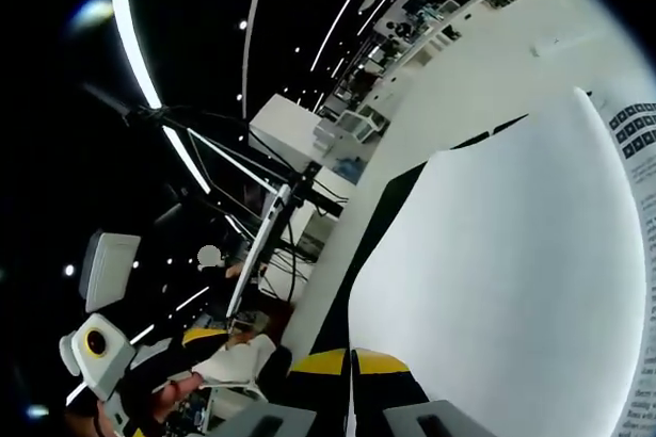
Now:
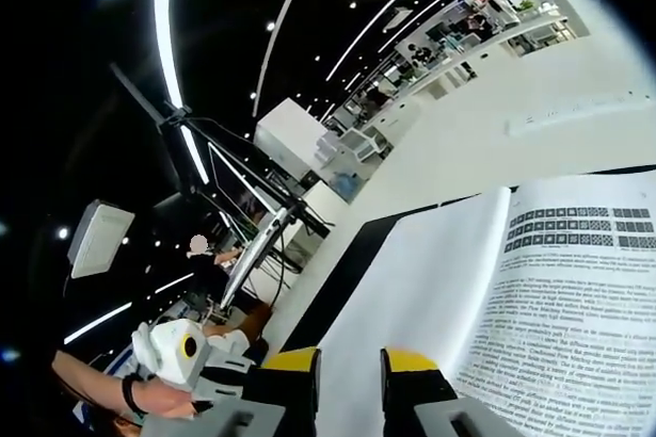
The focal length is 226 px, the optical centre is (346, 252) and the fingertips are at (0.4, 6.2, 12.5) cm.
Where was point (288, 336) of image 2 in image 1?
[317, 332]
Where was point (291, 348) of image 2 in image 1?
[321, 348]
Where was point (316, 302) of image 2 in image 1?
[343, 286]
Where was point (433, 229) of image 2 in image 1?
[493, 156]
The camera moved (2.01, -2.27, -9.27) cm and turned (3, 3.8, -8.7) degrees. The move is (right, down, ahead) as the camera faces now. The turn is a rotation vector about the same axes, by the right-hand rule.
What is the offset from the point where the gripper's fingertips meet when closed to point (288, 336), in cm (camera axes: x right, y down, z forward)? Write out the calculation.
Match in image 1: (317, 332)
Lens distortion: too large to triangulate
Depth by eye: about 35.9 cm
Right of the camera: about -9.9 cm
Down from the camera: about 14.3 cm
From the fingertips = (right, down, depth) - fingertips = (-9.9, 14.3, 35.9) - (0.4, 6.2, 12.5) = (-10.3, 8.1, 23.4) cm
Between the fingers? no
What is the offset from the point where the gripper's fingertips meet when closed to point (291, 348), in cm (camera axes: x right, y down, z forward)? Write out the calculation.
Match in image 1: (321, 348)
Lens distortion: small
Without the rotation = (321, 348) rotated by (-3, -3.8, 8.7) degrees = (289, 357)
Disparity in y = 357 - 348 = 9 px, too small to triangulate
Depth by eye: about 31.7 cm
Right of the camera: about -8.3 cm
Down from the camera: about 14.6 cm
From the fingertips = (right, down, depth) - fingertips = (-8.3, 14.6, 31.7) - (0.4, 6.2, 12.5) = (-8.7, 8.4, 19.2) cm
Between the fingers? no
